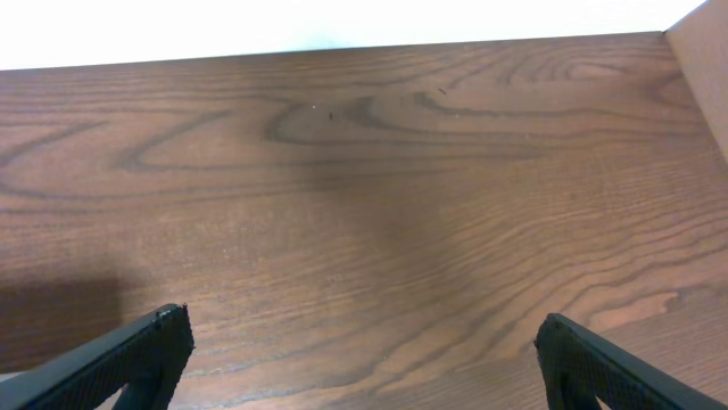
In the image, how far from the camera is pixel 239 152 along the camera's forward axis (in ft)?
1.18

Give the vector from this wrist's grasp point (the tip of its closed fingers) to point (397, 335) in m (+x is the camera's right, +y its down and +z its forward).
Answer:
(0.034, 0.085, 0.241)

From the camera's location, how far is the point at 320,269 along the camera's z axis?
1.120 feet

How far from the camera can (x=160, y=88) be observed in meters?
0.36

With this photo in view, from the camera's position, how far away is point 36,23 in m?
0.30

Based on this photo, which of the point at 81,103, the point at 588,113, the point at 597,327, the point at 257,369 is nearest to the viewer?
the point at 257,369

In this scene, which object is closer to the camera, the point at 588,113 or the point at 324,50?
the point at 324,50

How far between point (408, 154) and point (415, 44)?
14.2 centimetres

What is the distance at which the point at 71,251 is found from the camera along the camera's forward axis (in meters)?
0.31

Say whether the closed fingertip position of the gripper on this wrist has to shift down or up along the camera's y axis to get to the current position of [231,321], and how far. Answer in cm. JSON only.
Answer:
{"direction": "down", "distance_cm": 6.7}

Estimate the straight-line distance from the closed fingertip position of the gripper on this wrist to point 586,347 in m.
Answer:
0.05

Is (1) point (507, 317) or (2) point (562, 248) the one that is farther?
(2) point (562, 248)

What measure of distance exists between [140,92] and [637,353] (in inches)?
22.13

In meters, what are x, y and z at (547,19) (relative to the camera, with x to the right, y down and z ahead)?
(0.227, -0.222, 0.443)

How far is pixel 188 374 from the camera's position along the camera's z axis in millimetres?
299

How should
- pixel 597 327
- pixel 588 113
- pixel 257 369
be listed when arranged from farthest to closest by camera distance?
pixel 588 113 > pixel 597 327 > pixel 257 369

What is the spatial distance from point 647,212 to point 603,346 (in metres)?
0.45

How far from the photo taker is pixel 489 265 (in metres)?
0.37

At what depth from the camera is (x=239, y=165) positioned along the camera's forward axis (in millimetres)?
356

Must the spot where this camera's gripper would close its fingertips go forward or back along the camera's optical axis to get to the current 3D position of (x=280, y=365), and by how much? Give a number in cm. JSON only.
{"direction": "forward", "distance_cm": 21.8}

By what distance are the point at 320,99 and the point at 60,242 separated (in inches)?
10.54

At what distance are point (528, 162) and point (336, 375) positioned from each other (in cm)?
30.2

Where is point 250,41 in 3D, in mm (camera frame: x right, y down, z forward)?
(-112, -165, 374)

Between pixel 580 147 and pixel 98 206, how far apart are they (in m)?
0.51

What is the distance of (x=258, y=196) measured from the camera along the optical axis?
351 mm

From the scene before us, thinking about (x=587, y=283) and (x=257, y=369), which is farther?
(x=587, y=283)

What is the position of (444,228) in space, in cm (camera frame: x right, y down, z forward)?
(8.5, 2.5, 37.4)
